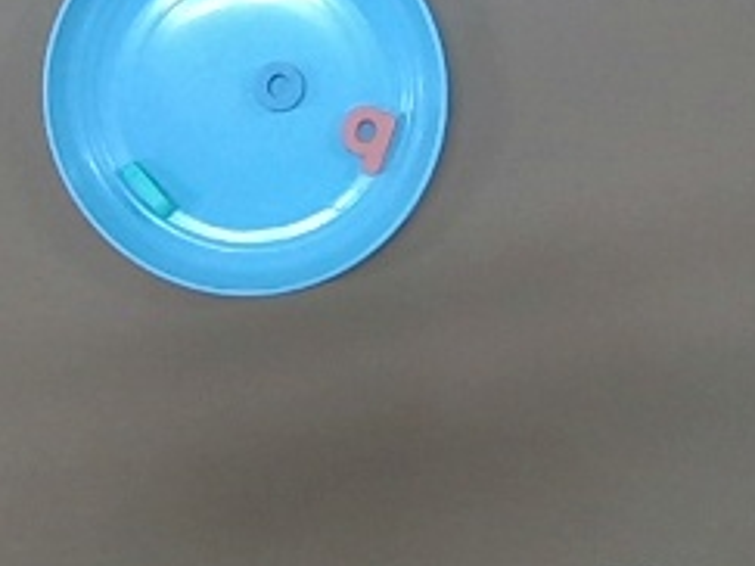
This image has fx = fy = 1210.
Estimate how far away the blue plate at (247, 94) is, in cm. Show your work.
Physical span: about 19.6 cm
Edges: (45, 93), (445, 93)
Apparent span = 445 - 45 = 400 px
Depth = focal length * physical span / apparent span = 1210 * 19.6 / 400 = 59.3 cm
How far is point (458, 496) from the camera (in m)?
0.63
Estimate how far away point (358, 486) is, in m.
0.63
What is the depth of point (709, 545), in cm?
62.6
